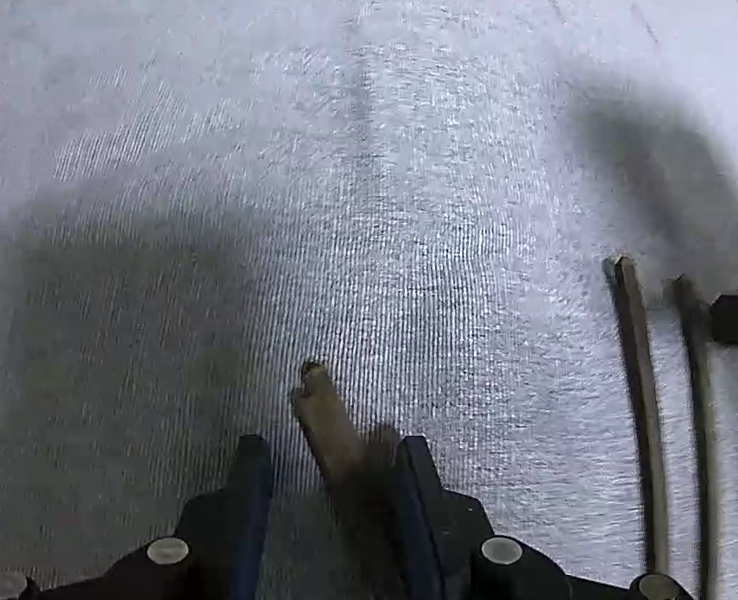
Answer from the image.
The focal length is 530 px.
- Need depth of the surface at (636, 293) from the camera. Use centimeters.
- 15.9 centimeters
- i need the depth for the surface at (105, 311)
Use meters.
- 0.132 meters
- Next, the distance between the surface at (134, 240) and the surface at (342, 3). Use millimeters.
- 143 millimeters
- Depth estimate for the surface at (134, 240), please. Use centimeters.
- 14.3 centimeters
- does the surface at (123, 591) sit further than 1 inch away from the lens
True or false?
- true
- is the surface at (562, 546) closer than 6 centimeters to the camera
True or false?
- false
